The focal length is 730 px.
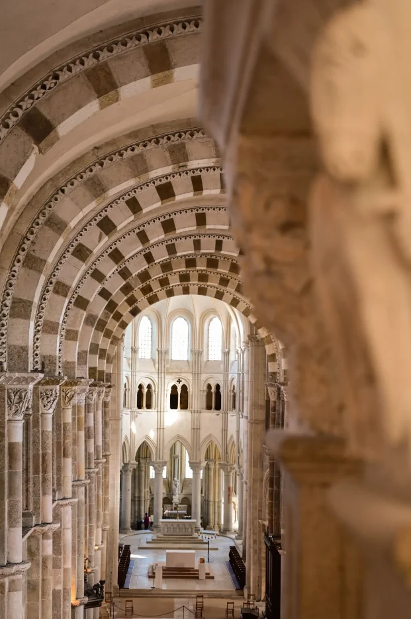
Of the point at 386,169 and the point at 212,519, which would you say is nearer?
the point at 386,169

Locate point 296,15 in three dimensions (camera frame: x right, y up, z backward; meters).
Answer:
(0.19, 0.62, -1.57)

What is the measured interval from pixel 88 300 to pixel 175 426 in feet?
75.5

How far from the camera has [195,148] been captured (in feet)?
36.8

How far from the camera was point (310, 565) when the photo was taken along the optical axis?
2.32 m

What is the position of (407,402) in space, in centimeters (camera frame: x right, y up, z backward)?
(40, -18, -144)

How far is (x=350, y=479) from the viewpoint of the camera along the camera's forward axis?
1937mm

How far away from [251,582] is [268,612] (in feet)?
8.01

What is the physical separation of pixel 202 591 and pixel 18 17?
2152 cm

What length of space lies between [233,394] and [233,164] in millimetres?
33544

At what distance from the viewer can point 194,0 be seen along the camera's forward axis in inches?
261

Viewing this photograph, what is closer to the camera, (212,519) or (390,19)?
(390,19)

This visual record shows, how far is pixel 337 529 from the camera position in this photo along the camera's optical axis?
7.54 feet

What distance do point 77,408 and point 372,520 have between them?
577 inches

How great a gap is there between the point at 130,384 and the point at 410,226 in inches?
1365

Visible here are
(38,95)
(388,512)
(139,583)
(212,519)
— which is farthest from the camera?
(212,519)

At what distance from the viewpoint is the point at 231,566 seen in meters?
27.2

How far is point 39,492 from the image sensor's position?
11.3 metres

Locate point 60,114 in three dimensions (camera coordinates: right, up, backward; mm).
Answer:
(-1400, 1882, -7112)

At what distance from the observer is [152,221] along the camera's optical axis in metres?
14.7

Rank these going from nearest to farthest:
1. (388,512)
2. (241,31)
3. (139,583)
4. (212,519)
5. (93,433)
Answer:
(388,512), (241,31), (93,433), (139,583), (212,519)

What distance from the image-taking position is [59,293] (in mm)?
11537

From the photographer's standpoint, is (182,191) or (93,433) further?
(93,433)
